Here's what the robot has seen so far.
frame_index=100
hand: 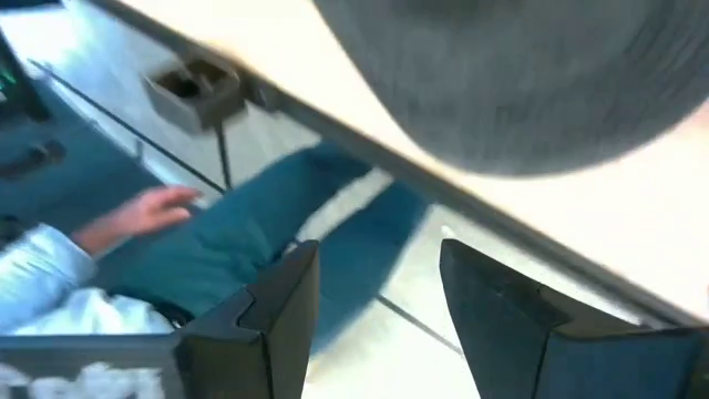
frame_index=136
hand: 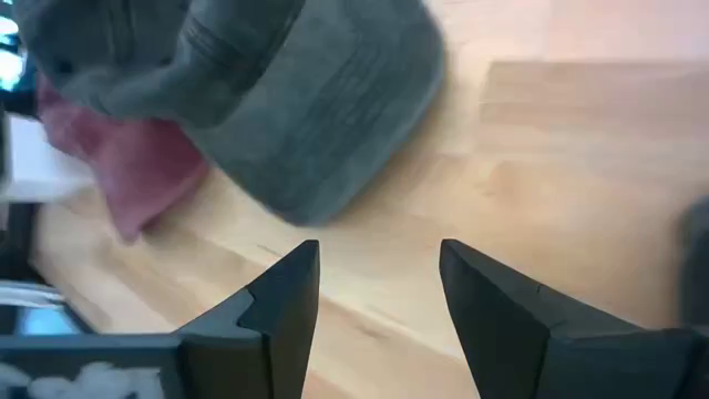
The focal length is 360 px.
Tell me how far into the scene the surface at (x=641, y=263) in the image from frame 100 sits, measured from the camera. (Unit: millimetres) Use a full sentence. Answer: Seen from the camera, the surface at (x=641, y=263) in the image from frame 100 lies at a depth of 165 mm.
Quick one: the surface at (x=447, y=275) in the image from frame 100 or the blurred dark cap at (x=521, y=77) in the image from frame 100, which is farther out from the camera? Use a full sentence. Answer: Between the blurred dark cap at (x=521, y=77) in the image from frame 100 and the surface at (x=447, y=275) in the image from frame 100, the one lying at greater depth is the blurred dark cap at (x=521, y=77) in the image from frame 100.
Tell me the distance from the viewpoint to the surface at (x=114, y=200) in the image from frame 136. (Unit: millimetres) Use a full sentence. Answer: The depth of the surface at (x=114, y=200) in the image from frame 136 is 291 mm.
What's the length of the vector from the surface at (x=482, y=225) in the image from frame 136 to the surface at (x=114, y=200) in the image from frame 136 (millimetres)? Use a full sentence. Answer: Taking depth into account, the surface at (x=482, y=225) in the image from frame 136 and the surface at (x=114, y=200) in the image from frame 136 are 285 mm apart.
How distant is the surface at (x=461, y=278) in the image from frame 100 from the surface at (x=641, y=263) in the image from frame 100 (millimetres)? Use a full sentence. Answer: The vector from the surface at (x=641, y=263) in the image from frame 100 to the surface at (x=461, y=278) in the image from frame 100 has a length of 131 mm.
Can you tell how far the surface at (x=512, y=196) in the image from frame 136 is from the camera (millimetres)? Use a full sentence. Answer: The distance from the camera to the surface at (x=512, y=196) in the image from frame 136 is 148 mm.
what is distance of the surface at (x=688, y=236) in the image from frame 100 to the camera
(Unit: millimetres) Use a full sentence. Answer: The depth of the surface at (x=688, y=236) in the image from frame 100 is 147 mm.
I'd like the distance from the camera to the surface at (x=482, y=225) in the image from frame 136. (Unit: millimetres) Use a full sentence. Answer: The surface at (x=482, y=225) in the image from frame 136 lies at roughly 155 mm from the camera.
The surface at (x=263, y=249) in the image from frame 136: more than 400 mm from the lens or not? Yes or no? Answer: No
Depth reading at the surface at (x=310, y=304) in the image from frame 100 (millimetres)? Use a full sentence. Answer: In camera coordinates, the surface at (x=310, y=304) in the image from frame 100 has a depth of 87 mm.
